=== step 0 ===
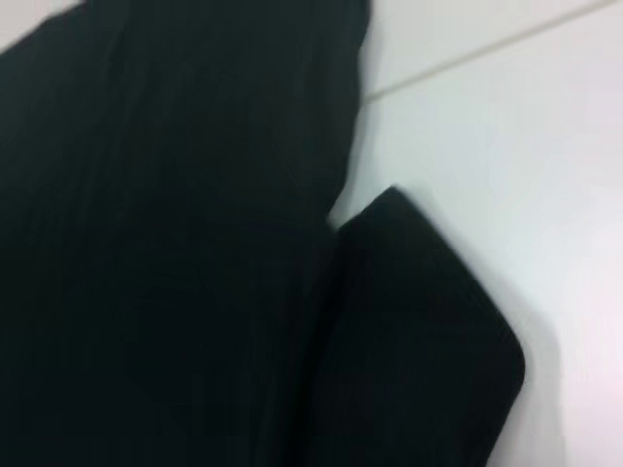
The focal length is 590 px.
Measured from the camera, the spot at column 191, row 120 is forty-one centimetres away.
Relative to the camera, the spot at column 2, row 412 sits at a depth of thirty-five centimetres.
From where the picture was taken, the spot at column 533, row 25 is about thirty centimetres away.
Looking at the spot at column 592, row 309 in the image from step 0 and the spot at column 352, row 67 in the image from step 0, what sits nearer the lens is the spot at column 592, row 309 in the image from step 0.
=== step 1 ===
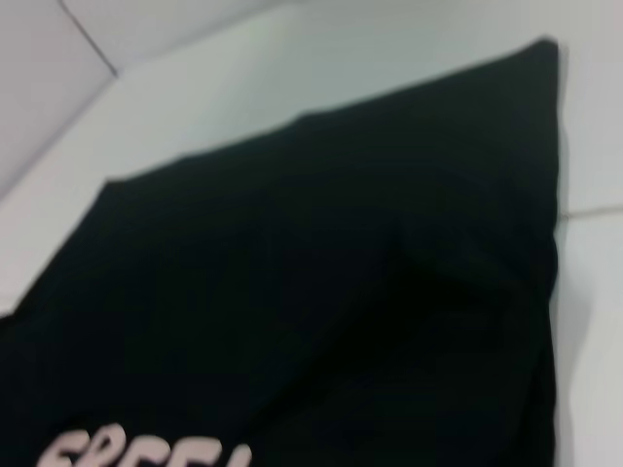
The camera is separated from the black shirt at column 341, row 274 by forty centimetres.
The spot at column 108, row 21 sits one hundred five centimetres from the camera.
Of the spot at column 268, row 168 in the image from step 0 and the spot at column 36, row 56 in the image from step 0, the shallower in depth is the spot at column 268, row 168 in the image from step 0.
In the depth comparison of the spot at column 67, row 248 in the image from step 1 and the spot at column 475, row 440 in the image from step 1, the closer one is the spot at column 475, row 440 in the image from step 1.
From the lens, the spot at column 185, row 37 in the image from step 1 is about one hundred five centimetres away.
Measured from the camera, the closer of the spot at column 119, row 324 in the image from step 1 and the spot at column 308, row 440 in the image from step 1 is the spot at column 308, row 440 in the image from step 1.
